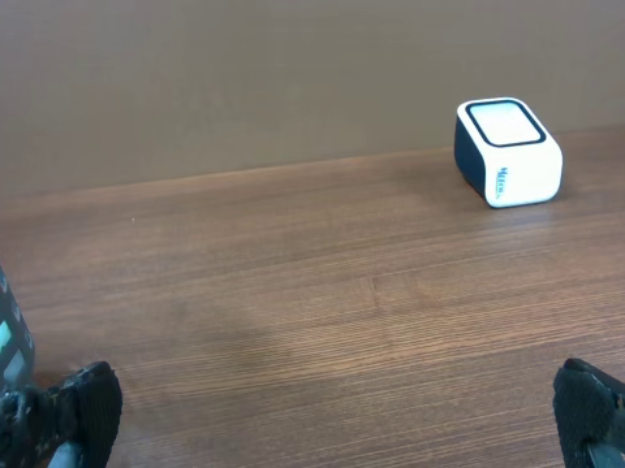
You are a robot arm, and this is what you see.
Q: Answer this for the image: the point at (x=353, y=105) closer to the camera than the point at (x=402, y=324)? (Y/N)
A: N.
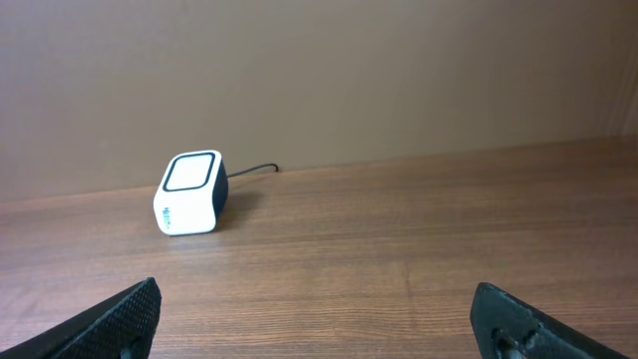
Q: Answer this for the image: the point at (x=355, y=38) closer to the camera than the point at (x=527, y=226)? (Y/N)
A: N.
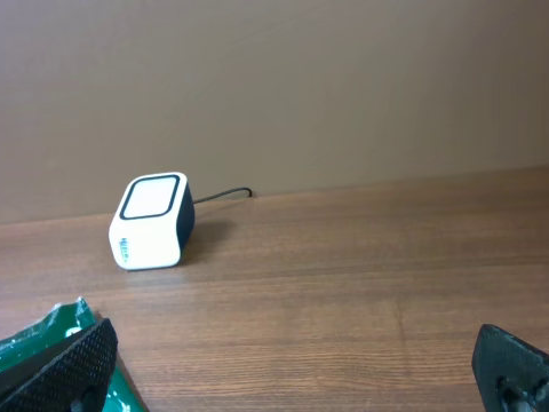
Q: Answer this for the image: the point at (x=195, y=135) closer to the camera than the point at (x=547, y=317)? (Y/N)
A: N.
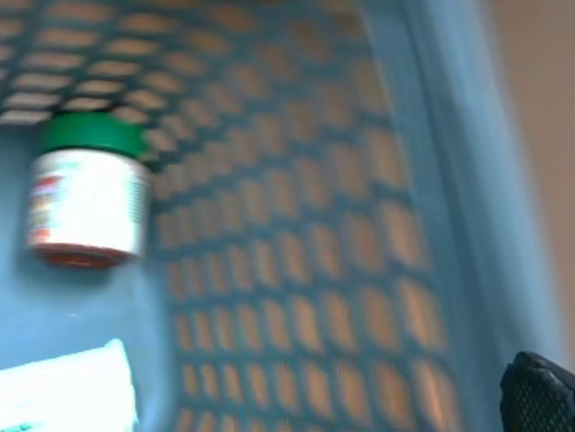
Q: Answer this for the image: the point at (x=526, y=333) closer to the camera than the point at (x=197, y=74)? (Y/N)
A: Y.
